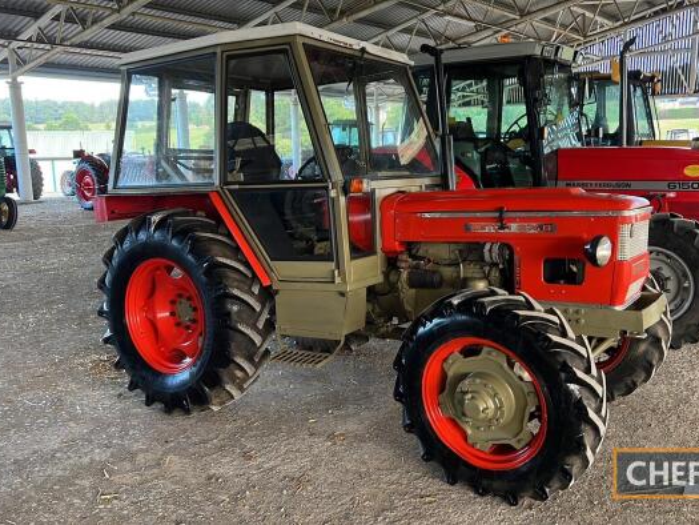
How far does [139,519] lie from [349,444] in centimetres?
104

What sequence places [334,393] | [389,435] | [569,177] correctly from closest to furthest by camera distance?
1. [389,435]
2. [334,393]
3. [569,177]

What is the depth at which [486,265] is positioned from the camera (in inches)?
131

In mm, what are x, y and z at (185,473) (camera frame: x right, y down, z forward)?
(-745, 962, 2970)

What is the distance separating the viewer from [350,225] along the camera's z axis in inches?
131

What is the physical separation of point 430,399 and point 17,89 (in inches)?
637

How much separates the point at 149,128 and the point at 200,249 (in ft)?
3.00

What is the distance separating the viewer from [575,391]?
246cm

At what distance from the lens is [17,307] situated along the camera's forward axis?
20.4ft

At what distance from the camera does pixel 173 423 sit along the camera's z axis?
3520 millimetres

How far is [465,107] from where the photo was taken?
5542 millimetres

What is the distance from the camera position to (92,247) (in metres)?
9.79

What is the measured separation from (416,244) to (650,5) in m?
20.4

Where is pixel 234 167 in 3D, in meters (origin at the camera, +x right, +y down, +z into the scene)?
(-0.61, -0.51, 3.47)

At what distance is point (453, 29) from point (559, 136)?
14.3 m

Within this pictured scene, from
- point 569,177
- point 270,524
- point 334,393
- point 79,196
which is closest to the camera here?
point 270,524

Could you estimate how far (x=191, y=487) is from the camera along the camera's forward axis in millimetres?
2850

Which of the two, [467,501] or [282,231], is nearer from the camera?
[467,501]

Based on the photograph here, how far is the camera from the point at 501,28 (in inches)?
709

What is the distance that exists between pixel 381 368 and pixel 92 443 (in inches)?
71.3

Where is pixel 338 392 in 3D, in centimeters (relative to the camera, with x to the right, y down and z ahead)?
(-6, 78, 390)

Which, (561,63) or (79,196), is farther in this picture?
(79,196)
